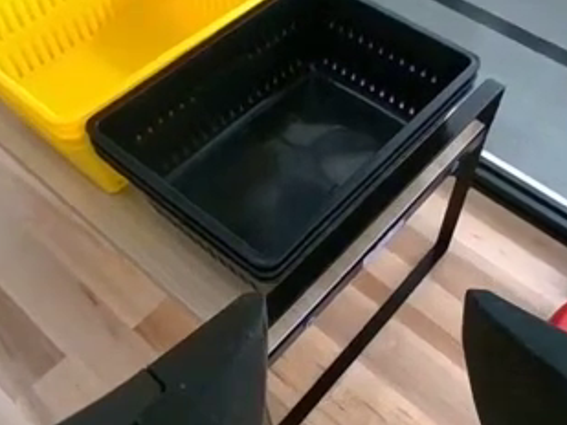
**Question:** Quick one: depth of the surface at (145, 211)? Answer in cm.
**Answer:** Somewhere near 31.7 centimeters.

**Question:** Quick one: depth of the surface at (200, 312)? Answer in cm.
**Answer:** Somewhere near 28.5 centimeters.

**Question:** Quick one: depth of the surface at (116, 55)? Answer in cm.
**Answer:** Somewhere near 36.5 centimeters.

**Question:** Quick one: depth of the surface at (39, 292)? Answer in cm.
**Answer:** Somewhere near 46.5 centimeters.

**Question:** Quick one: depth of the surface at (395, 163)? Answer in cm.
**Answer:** Somewhere near 25.9 centimeters.

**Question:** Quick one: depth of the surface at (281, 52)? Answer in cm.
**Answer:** Somewhere near 32.6 centimeters.

